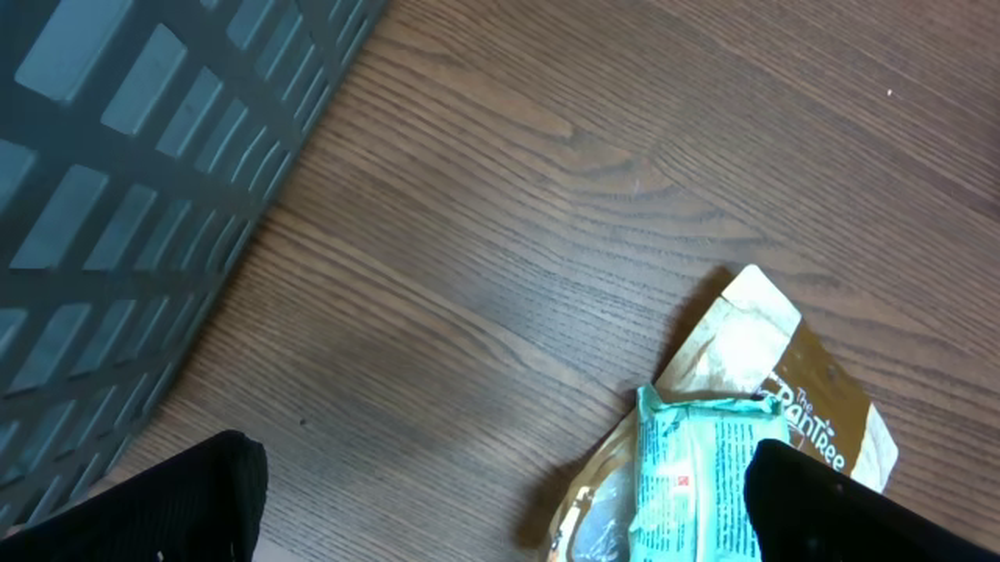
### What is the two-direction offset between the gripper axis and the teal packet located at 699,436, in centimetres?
Move the gripper 9.8 centimetres to the right and 10.6 centimetres down.

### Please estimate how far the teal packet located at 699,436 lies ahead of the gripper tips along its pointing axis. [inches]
4.7 inches more.

